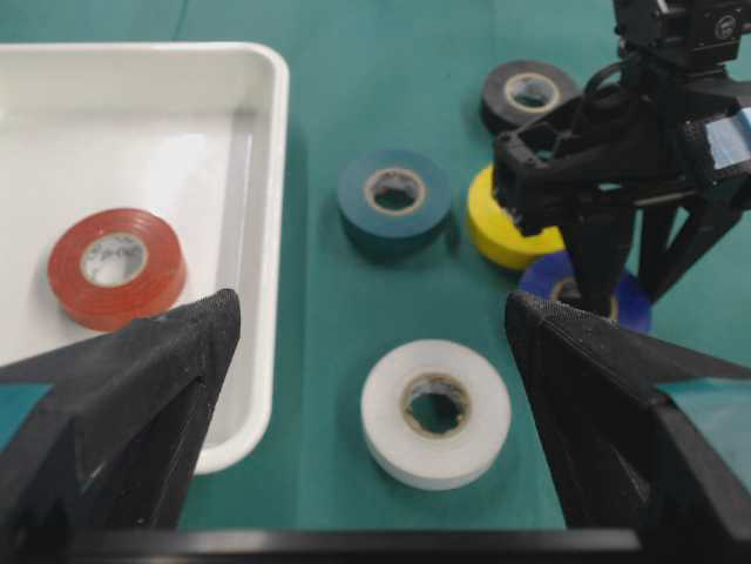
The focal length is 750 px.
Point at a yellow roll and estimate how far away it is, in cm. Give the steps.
Location: (496, 237)
Edge pixels: (468, 192), (537, 258)
Size in the image = sqrt((537 - 468)^2 + (258 - 192)^2) = 95 px
Physical size ≈ 6.0 cm
Depth = focal length * physical size / size in the image = 750 * 6.0 / 95 = 47.4 cm
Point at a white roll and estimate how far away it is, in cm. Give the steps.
Location: (424, 458)
Edge pixels: (362, 414), (511, 414)
Size in the image = 511 - 362 = 149 px
Physical size ≈ 7.6 cm
Depth = focal length * physical size / size in the image = 750 * 7.6 / 149 = 38.3 cm
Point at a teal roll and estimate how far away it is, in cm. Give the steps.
Location: (394, 194)
Edge pixels: (339, 203), (450, 203)
Size in the image = 450 - 339 = 111 px
Physical size ≈ 6.8 cm
Depth = focal length * physical size / size in the image = 750 * 6.8 / 111 = 45.9 cm
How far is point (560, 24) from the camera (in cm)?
58.3
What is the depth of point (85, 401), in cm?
9.5
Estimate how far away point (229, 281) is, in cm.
44.8
